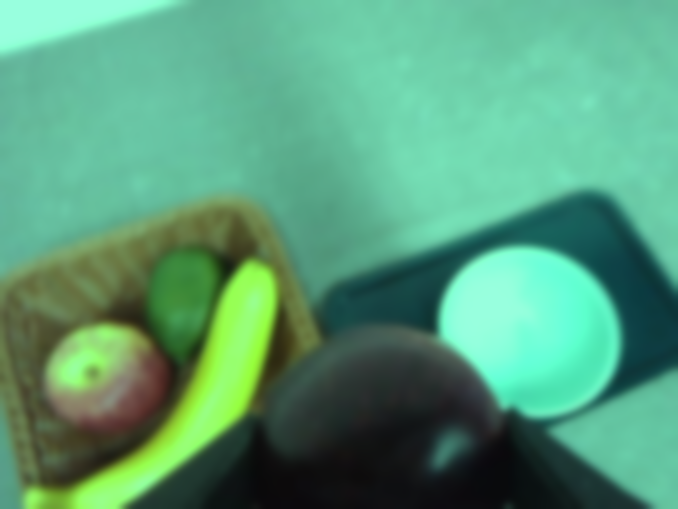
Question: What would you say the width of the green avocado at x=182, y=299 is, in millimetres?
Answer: Looks like 47 millimetres.

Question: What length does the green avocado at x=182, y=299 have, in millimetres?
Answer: I'd guess 75 millimetres.

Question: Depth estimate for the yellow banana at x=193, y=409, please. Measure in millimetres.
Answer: The camera is 360 millimetres from the yellow banana at x=193, y=409.

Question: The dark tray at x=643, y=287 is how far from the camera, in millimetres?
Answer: I'd estimate 452 millimetres.

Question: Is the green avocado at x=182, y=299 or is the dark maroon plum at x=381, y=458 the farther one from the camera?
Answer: That would be the green avocado.

